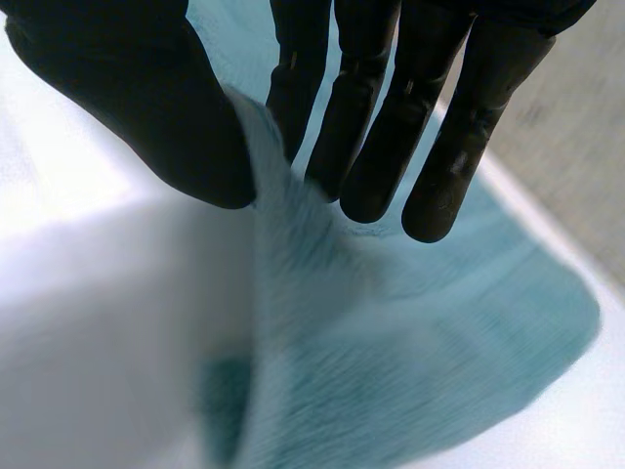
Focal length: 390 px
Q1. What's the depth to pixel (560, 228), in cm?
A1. approximately 50.5 cm

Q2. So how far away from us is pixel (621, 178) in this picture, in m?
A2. approximately 0.456 m

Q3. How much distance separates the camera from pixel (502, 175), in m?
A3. approximately 0.522 m

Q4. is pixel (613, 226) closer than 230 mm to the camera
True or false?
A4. false

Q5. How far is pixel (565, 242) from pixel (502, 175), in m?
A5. approximately 0.117 m

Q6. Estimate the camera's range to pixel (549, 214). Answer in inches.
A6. approximately 20.0 in

